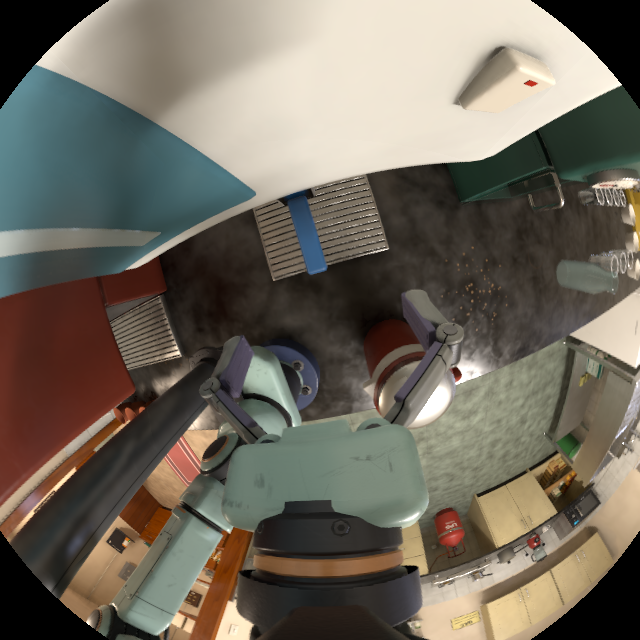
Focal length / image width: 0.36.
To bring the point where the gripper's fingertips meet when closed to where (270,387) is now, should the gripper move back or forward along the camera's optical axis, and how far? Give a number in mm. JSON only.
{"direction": "forward", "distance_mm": 198}

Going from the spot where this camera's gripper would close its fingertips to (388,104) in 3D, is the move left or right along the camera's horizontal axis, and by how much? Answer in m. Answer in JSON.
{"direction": "right", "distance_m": 0.022}

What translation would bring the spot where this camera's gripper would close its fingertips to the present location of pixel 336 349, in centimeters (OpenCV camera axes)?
(3.5, 6.2, 37.1)

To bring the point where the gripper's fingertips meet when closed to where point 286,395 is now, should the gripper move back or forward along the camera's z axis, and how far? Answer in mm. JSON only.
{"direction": "forward", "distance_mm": 212}

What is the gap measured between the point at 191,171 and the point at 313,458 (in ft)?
0.326

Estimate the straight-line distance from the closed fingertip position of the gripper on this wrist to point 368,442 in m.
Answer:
0.085

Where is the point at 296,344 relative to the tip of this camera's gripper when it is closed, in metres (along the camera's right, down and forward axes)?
(-0.051, 0.050, 0.359)

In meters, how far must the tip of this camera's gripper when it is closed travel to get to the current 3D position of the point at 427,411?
0.244

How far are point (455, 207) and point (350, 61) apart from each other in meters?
0.499

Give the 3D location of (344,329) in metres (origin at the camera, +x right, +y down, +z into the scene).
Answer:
(0.052, 0.020, 0.488)

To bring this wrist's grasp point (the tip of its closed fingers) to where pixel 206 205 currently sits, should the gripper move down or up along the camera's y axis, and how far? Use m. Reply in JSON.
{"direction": "up", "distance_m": 0.061}

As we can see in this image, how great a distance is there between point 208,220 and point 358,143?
0.328ft

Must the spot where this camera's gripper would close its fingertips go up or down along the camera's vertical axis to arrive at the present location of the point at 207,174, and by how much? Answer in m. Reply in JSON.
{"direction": "up", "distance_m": 0.059}

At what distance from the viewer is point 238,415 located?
8.1cm

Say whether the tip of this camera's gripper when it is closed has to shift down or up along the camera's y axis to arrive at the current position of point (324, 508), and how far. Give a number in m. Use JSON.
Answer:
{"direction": "down", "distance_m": 0.038}

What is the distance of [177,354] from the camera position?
20.78 inches

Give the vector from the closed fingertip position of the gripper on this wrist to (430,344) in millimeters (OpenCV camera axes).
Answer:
(47, 8, -38)

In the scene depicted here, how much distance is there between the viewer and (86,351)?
0.245m

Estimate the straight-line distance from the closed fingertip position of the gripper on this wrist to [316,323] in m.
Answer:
0.360

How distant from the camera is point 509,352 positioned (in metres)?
0.464
